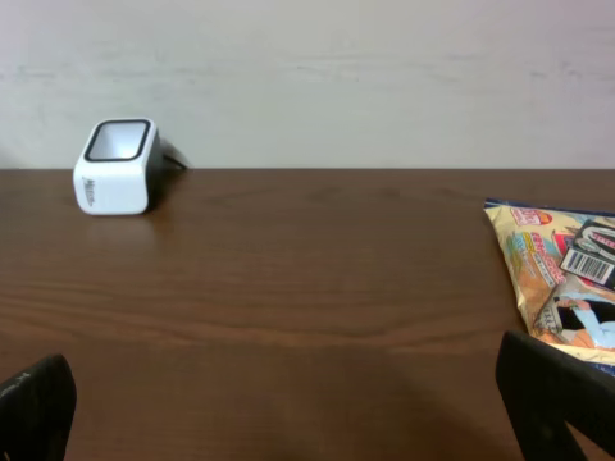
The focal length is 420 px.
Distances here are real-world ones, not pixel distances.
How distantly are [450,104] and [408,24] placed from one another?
117 mm

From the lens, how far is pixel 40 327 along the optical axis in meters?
0.33

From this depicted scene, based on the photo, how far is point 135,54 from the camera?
1.754 feet

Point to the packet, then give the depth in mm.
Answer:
[607, 327], 300 mm

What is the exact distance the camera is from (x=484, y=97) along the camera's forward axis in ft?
1.83

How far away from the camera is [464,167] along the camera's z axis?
0.61 metres

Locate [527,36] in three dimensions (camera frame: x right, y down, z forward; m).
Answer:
(0.263, -0.233, 0.518)

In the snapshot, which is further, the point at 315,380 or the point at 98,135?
the point at 98,135

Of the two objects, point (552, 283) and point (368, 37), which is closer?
point (552, 283)

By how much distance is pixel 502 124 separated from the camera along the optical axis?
57.5 centimetres

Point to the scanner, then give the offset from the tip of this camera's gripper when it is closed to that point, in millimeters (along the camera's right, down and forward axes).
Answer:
[119, 168], offset (-211, -107, 374)

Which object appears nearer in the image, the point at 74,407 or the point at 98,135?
the point at 74,407

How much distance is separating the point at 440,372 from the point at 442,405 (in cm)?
2.8

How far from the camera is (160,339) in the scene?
32.4 centimetres

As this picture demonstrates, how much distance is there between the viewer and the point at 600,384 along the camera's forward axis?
0.237 ft

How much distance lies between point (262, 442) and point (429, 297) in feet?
0.63

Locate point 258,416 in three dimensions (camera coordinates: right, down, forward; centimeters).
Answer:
(-3.3, 12.2, 27.0)

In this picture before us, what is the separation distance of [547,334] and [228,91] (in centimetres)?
45.8

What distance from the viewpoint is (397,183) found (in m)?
0.57
